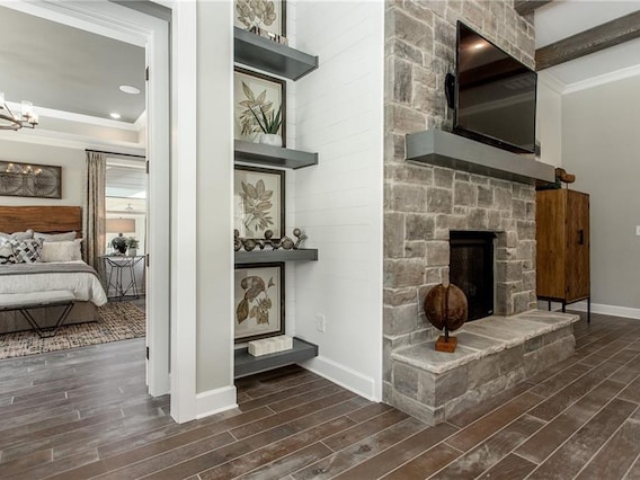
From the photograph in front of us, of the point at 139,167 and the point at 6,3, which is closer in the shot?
the point at 6,3

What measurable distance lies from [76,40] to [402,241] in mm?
3718

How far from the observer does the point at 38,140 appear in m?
5.69

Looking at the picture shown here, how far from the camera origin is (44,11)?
6.77 feet

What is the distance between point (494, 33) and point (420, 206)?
1784 millimetres

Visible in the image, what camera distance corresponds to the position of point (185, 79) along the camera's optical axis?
78.3 inches

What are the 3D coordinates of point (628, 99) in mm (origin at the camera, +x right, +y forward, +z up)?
(3730, 4539, 1698)

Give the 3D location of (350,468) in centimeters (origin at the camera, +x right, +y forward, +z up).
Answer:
(13, 159, -98)

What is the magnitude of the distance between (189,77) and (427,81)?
148 centimetres

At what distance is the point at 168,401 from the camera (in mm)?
2249

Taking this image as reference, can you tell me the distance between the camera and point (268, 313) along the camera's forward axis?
115 inches

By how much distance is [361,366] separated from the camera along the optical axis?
2.39 meters

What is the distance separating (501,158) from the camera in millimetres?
2602

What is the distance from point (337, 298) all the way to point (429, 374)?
2.72 feet

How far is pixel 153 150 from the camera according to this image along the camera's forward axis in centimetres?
231

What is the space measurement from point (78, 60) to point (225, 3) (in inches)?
111

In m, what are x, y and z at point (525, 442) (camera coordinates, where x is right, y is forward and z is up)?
(0.99, 1.80, -0.97)

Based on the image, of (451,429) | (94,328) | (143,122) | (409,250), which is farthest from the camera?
(143,122)

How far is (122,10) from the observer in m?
2.12

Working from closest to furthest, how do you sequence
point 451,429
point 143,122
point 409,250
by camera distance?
point 451,429 → point 409,250 → point 143,122

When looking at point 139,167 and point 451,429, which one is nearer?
point 451,429

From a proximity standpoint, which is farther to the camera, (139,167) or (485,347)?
(139,167)

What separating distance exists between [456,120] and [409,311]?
4.15 feet
